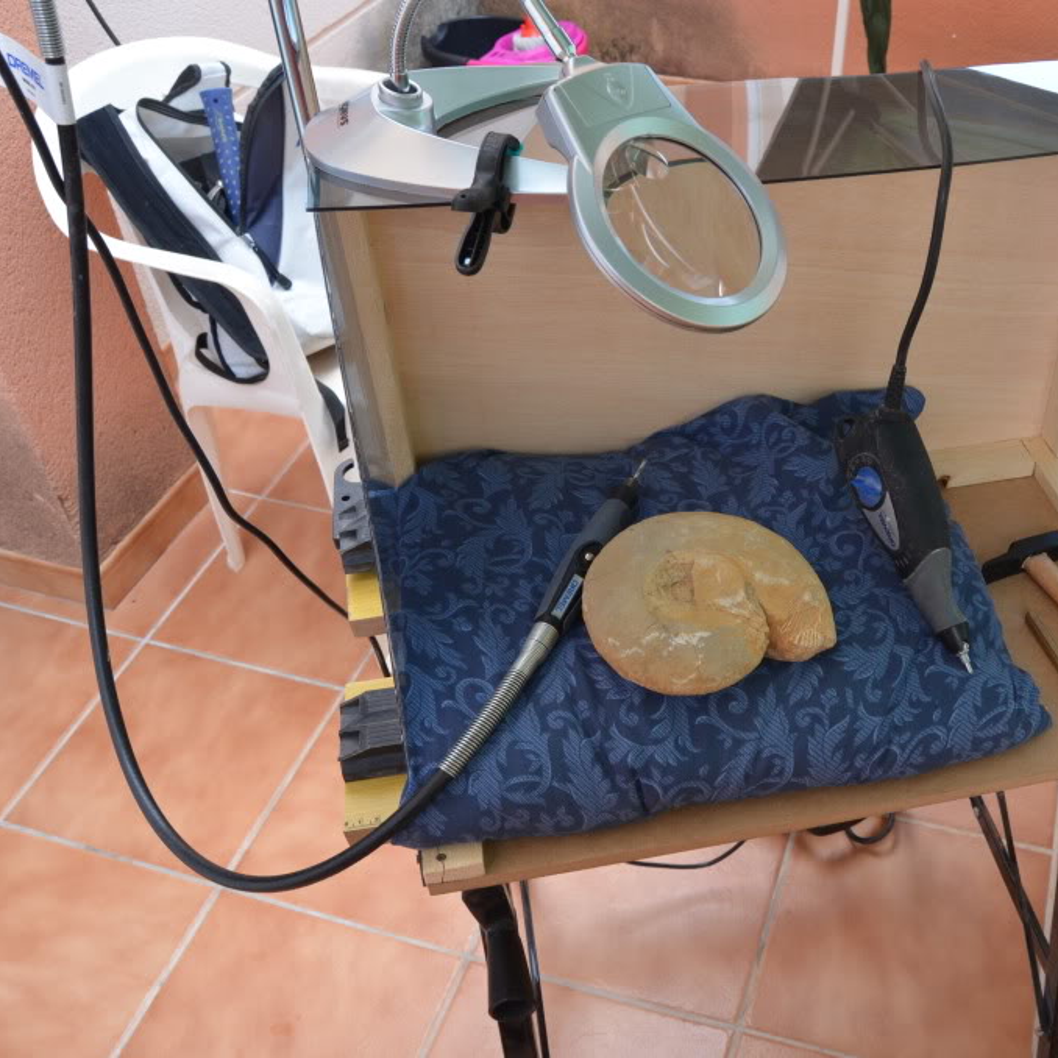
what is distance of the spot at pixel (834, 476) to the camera Estimated at 122.2 cm.
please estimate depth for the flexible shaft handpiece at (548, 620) Close to 110.3 cm.
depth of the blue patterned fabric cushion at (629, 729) It's about 106.2 cm away.
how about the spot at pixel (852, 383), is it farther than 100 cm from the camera Yes
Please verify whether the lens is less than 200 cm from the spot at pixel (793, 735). Yes
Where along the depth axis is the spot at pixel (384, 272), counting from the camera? 115.7 cm, roughly.
